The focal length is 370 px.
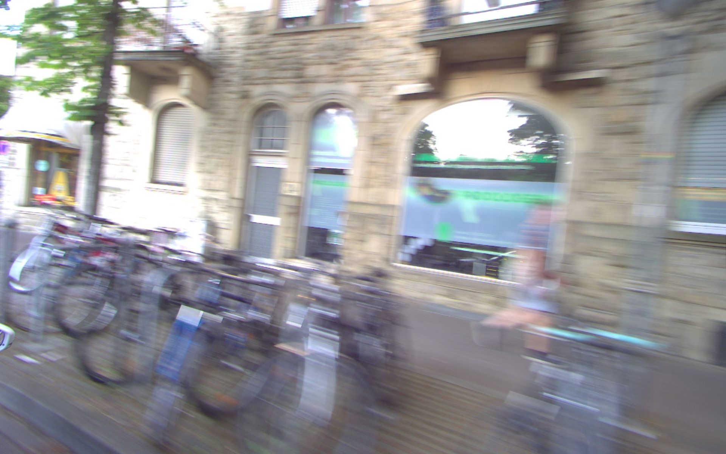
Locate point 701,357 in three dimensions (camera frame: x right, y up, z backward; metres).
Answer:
(4.49, -1.54, -4.97)

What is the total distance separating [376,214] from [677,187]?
4753 mm

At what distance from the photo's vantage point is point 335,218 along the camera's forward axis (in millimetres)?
8099

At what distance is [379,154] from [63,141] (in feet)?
27.2

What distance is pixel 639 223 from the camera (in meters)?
5.48

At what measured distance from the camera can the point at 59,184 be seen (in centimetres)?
1063

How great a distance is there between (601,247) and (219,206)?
25.6 feet

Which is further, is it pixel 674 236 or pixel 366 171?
pixel 366 171

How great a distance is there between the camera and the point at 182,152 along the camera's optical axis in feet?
31.1

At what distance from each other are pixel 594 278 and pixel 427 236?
2.76 metres

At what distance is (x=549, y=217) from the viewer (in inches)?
169

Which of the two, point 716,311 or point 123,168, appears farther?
point 123,168

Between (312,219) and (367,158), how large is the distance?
1825 millimetres

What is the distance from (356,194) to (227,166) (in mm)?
3403

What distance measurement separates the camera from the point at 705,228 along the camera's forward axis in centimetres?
527

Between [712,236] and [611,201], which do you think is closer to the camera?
[712,236]

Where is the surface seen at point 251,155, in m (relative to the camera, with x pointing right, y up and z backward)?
(-2.68, 1.86, -8.83)

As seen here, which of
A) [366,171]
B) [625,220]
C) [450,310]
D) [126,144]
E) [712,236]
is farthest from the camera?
[126,144]

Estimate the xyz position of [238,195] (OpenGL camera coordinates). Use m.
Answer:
(-2.96, 0.93, -8.76)

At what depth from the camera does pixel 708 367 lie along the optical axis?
15.9 ft

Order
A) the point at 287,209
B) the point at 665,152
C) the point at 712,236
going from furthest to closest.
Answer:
the point at 287,209 > the point at 712,236 > the point at 665,152

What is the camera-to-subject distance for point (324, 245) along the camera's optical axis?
9.70 metres

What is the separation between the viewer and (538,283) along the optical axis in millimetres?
4290
